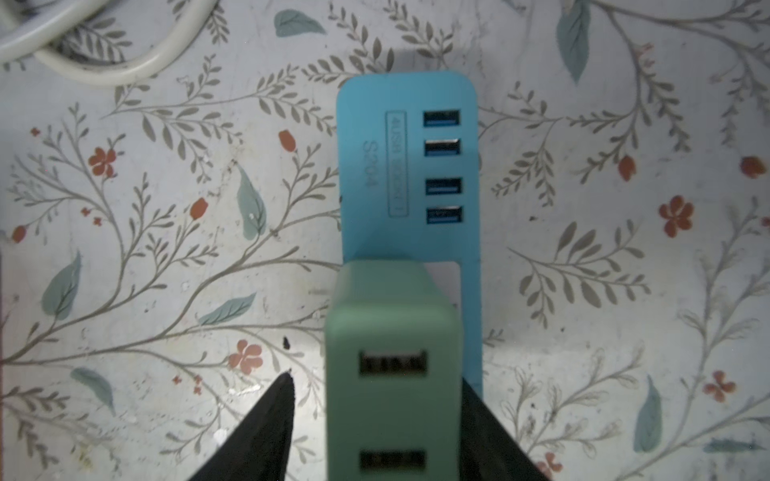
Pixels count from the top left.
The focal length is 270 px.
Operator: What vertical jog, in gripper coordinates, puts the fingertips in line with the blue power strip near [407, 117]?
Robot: up 8.0 centimetres
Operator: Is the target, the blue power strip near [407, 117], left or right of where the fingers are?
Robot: right
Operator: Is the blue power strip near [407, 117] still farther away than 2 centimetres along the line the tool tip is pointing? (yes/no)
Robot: yes
